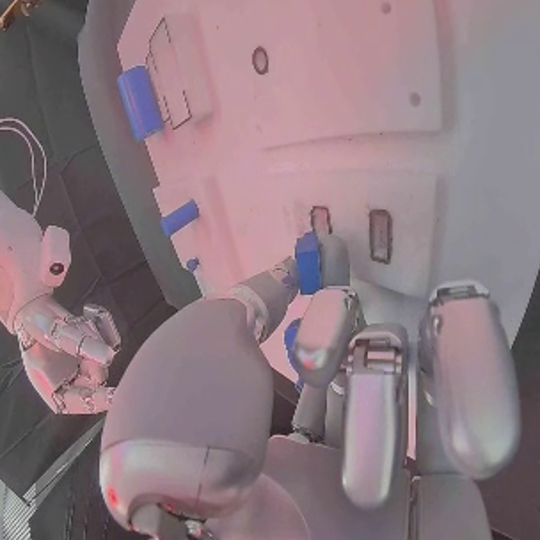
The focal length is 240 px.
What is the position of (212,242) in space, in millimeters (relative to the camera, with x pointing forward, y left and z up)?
(245, 59, 23)

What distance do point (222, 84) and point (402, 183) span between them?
12.9 centimetres

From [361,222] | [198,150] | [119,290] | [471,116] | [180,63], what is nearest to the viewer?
[471,116]

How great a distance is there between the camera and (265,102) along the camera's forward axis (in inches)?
5.09

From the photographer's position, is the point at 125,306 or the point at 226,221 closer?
the point at 226,221

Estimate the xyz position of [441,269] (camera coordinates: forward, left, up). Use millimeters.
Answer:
(102, -85, 2)

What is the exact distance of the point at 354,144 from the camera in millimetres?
111

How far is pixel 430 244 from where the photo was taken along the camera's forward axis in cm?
9.6

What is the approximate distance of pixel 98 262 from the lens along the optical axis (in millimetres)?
960

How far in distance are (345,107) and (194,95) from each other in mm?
117

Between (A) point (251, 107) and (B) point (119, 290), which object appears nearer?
(A) point (251, 107)

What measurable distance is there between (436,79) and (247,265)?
0.20 metres

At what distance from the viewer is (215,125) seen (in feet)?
0.59

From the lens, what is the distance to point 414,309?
122 millimetres

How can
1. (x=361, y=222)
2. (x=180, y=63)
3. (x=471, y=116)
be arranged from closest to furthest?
(x=471, y=116) → (x=361, y=222) → (x=180, y=63)

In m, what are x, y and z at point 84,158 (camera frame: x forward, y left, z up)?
(0.813, 0.772, 0.390)

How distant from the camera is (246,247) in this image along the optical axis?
0.23m

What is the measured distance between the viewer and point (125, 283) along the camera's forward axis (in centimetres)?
110.3

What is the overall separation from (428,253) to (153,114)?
0.851 feet

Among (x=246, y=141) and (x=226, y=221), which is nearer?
(x=246, y=141)

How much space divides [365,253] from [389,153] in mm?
45

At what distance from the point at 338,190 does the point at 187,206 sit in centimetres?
15.9

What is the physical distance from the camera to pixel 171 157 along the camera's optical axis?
0.26 m
